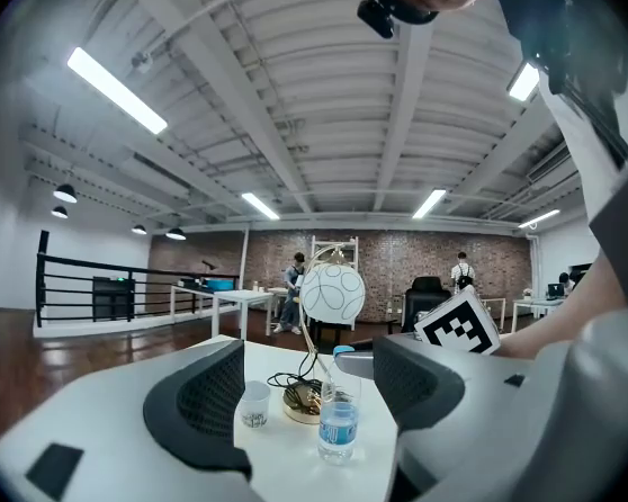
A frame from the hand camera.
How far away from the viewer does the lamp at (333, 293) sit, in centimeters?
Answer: Around 26.8 cm.
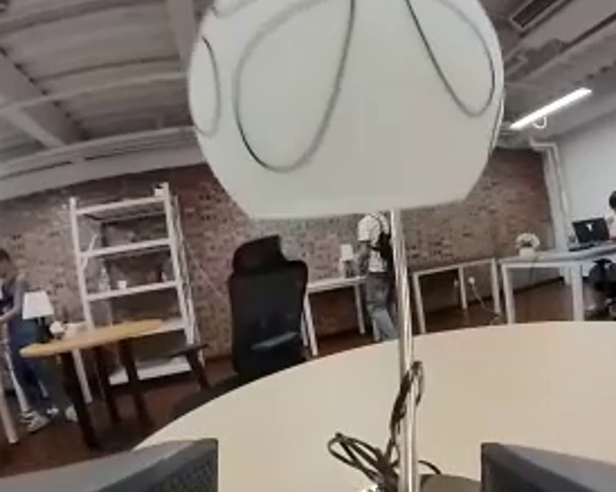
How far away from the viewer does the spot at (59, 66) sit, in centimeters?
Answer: Around 248.5 cm.
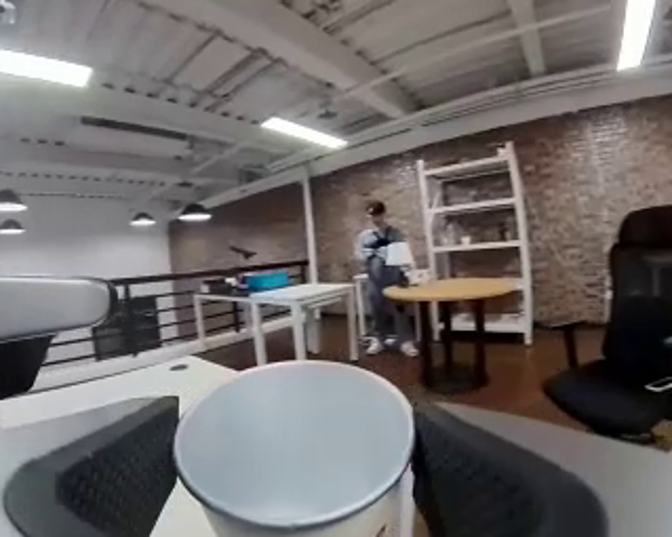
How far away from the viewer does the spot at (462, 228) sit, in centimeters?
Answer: Around 391.6 cm.
